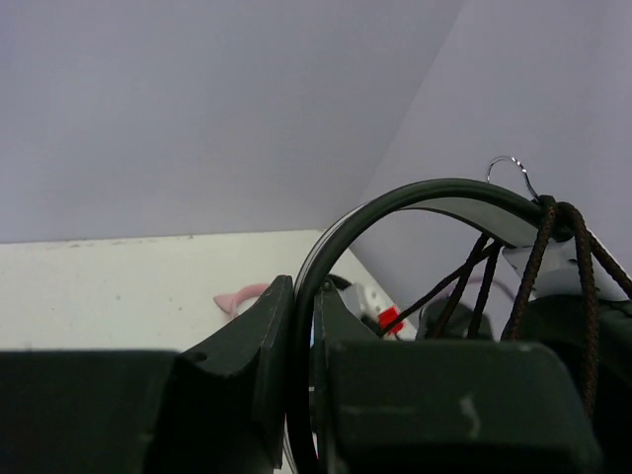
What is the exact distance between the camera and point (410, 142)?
3.242ft

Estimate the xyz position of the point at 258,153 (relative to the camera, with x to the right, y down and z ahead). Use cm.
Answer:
(-12.8, -18.7, 81.6)

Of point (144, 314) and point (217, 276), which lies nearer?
point (144, 314)

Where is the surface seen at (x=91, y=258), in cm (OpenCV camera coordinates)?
(-42.5, 3.0, 71.5)

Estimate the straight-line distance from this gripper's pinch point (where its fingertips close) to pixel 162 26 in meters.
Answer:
0.574

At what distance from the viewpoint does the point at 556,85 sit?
2.382ft

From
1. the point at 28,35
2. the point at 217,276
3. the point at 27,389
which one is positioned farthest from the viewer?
the point at 217,276

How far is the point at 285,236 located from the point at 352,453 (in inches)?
39.42

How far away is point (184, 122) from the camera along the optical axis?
682 mm

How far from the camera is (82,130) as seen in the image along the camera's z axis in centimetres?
60.4

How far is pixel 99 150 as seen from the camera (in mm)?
639

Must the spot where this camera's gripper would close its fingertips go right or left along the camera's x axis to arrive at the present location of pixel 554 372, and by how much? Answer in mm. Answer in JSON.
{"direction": "right", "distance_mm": 26}

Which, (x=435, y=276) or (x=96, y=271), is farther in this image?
(x=435, y=276)

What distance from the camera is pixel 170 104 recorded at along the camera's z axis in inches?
25.47

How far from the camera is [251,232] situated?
0.975 m

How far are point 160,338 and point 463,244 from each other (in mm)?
666

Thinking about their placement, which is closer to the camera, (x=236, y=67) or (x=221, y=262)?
(x=236, y=67)

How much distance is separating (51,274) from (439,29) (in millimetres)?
909

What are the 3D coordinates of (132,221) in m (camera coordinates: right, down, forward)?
(-0.373, -0.041, 0.772)

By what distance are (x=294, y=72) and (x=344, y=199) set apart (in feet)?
1.391

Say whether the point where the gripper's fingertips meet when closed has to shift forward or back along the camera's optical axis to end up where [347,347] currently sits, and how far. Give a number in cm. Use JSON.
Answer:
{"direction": "back", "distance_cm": 11.4}

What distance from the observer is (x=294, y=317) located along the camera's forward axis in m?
0.121

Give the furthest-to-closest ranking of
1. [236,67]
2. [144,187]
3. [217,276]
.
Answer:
[217,276], [144,187], [236,67]

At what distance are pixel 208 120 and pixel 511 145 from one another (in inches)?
24.01

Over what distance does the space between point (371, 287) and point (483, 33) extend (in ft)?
2.101

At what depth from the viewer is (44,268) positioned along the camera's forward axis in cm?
66.1

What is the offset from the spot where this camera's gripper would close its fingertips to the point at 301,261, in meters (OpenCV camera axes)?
(-0.037, 0.032, 0.825)
